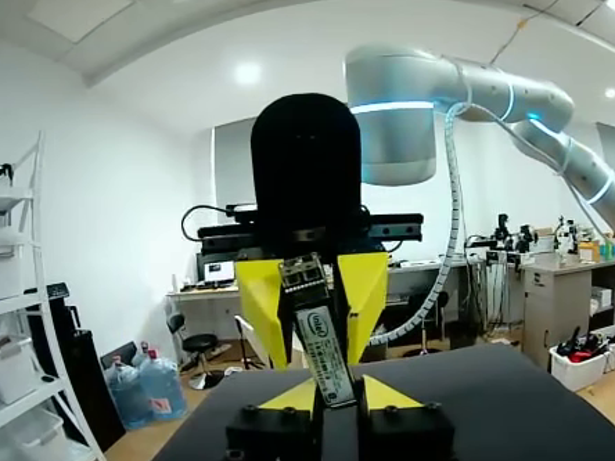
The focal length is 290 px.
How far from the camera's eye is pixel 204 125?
10.440 feet

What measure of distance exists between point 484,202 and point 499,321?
1.231 m

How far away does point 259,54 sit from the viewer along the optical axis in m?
2.057

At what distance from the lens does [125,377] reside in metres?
1.443

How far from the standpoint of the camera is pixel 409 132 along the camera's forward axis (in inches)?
11.22

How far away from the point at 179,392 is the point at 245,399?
1556mm

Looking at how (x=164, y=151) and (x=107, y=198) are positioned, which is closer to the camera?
(x=107, y=198)

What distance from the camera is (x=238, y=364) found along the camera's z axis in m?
2.485

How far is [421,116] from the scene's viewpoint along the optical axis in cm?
28.2

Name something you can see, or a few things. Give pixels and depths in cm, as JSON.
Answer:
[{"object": "optical module", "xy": [323, 346], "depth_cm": 9.4}]

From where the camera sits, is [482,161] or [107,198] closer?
[107,198]

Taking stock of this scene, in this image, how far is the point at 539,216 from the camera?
2.427 meters

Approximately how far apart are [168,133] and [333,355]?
338.9cm

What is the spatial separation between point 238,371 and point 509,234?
2178 mm

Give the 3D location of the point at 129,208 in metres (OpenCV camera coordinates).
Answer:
(-1.586, -0.245, 2.249)

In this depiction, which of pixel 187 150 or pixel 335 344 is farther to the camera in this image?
pixel 187 150

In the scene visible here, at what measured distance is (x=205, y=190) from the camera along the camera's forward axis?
10.764 ft

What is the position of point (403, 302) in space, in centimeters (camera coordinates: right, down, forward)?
(85.8, 63.6, 244.8)
